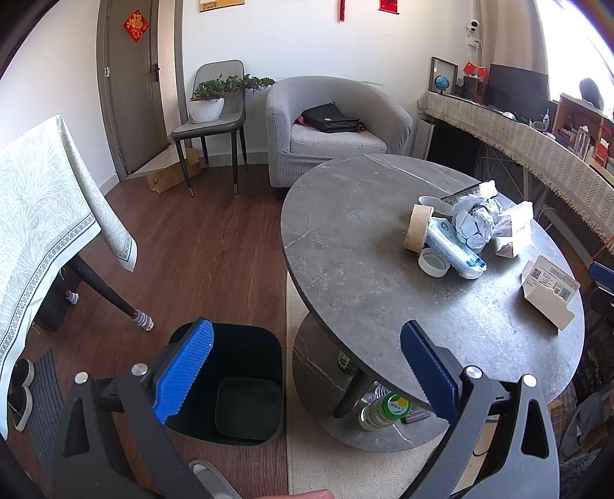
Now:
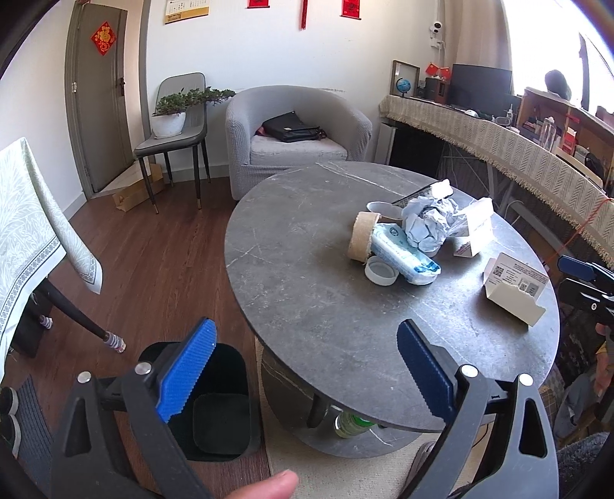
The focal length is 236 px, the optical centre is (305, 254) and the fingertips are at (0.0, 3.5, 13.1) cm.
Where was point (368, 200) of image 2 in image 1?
[418, 194]
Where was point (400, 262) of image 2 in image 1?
[453, 255]
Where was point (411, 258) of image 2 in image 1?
[461, 253]
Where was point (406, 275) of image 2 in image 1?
[457, 268]
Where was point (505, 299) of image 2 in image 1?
[541, 301]
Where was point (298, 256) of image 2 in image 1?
[355, 243]
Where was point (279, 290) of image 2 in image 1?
[338, 274]
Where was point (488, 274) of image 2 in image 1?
[526, 275]
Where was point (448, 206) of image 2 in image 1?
[494, 206]
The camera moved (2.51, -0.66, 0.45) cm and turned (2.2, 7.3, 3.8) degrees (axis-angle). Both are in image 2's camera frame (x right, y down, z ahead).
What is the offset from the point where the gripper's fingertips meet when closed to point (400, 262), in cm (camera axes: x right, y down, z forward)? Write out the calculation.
Same point in image 1: (453, 255)
Lens distortion: too large to triangulate
Depth by eye ≈ 18.4 cm
Right of the camera ≈ 7.9 cm
Down from the camera ≈ 0.7 cm
From the fingertips = (right, down, depth) - fingertips = (7.9, 0.7, 18.4) - (0.0, 3.5, 13.1) = (7.9, -2.8, 5.3) cm
Between the fingers? no
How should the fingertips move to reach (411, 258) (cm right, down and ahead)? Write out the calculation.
Same point in image 1: (461, 253)
Lens distortion: too large to triangulate
Depth by eye ≈ 19.0 cm
Right of the camera ≈ 9.3 cm
Down from the camera ≈ 0.4 cm
From the fingertips = (right, down, depth) - fingertips = (9.3, 0.4, 19.0) - (0.0, 3.5, 13.1) = (9.3, -3.1, 5.9) cm
Between the fingers? no
